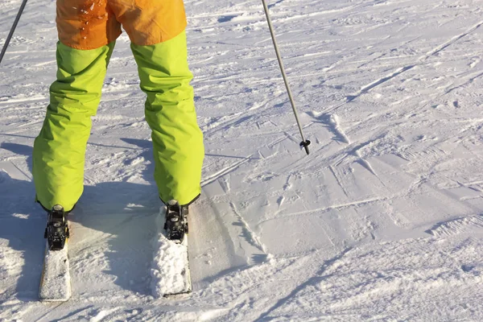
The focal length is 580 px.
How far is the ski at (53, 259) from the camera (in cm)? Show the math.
Edge pixels: (55, 205), (55, 301)
Actual size: about 39.4 cm
Size in pixels = 301 - 205 = 96 px
Depth = focal length * actual size / size in pixels = 580 * 39.4 / 96 = 238.0 cm
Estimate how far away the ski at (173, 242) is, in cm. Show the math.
Edge pixels: (170, 201), (175, 295)
Actual size: about 38.3 cm
Size in pixels = sqrt((175 - 170)^2 + (295 - 201)^2) = 94 px
Depth = focal length * actual size / size in pixels = 580 * 38.3 / 94 = 236.3 cm
